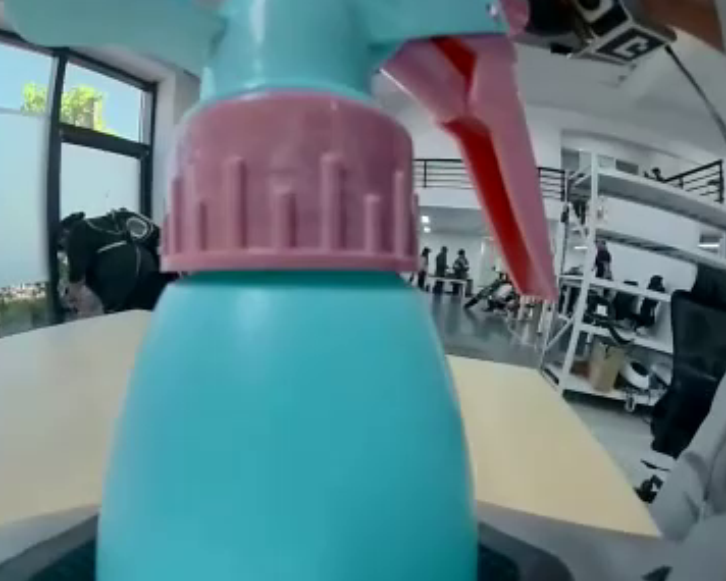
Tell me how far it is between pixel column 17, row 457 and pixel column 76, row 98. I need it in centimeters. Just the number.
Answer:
286.1
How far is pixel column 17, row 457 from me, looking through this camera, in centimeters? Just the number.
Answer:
12.5
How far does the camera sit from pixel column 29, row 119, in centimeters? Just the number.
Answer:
123.9
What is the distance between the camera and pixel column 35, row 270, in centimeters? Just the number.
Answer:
138.2
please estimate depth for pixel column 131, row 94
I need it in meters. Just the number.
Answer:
2.079
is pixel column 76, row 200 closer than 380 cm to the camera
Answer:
yes
